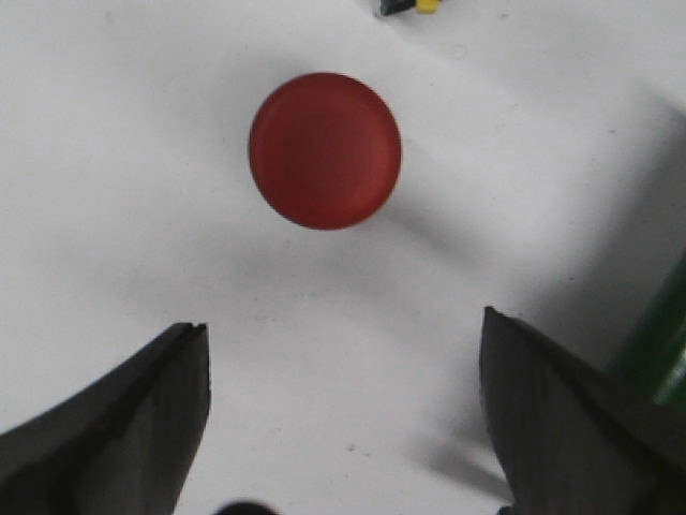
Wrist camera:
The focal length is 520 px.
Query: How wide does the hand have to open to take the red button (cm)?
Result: About 3.8 cm, judging by the image.
